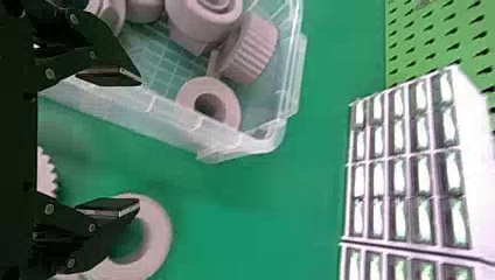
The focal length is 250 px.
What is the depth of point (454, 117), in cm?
42.5
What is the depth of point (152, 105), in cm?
22.7
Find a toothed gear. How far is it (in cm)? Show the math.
Location: (248, 49)
Endpoints: (230, 78), (266, 21)
Size in pixels = √((266 - 230)² + (78 - 21)²) = 67 px
Real size ≈ 10.1 cm
Distance = focal length · real size / size in pixels = 250 · 10.1 / 67 = 37.7 cm
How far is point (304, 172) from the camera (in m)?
0.507
